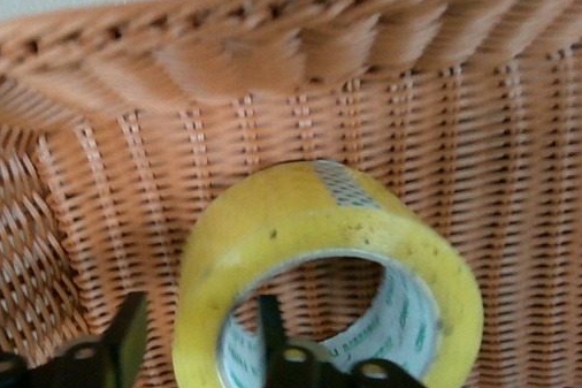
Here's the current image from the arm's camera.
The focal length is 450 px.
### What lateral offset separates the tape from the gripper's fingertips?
0.032 m to the right

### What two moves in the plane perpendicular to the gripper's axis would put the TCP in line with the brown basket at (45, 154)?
0.069 m to the left, then 0.064 m up

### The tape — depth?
0.149 m

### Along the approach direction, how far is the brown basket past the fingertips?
0.034 m

